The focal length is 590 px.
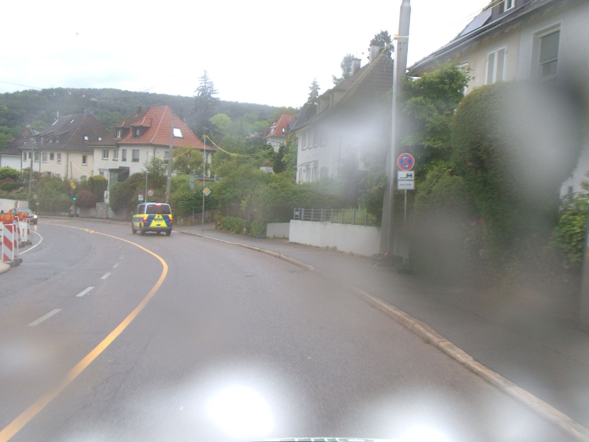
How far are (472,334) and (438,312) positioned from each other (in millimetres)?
1298

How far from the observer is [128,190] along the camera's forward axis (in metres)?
60.9

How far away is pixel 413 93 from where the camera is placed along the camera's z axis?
16.5 metres

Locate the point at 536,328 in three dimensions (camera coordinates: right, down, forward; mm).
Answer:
(3117, 1312, 7659)

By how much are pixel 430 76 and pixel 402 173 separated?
10.9ft

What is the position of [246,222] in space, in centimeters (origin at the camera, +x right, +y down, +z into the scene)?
(-298, 9, 3708)

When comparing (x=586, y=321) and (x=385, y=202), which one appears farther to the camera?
(x=385, y=202)

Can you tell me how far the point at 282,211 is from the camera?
3366 centimetres

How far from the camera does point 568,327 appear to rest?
7.72 m

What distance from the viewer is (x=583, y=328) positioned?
7699 mm

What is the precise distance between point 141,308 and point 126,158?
217ft

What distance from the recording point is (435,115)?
16.0m

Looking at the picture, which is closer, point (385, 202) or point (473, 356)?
point (473, 356)

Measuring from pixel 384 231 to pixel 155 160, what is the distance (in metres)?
45.0

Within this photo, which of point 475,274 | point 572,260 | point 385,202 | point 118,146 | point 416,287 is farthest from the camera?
point 118,146

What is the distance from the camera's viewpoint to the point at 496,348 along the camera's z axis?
6598 mm

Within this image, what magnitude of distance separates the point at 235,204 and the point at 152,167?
21737 millimetres

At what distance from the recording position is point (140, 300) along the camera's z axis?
10.8m

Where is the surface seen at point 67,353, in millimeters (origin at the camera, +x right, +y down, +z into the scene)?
(-2501, 1389, 6564)

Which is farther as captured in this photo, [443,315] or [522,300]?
[522,300]

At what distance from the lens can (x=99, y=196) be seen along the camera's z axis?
70.8 metres

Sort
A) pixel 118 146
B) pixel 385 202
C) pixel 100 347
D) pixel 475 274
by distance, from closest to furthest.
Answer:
pixel 100 347 < pixel 475 274 < pixel 385 202 < pixel 118 146

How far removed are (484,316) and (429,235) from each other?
6.41 meters
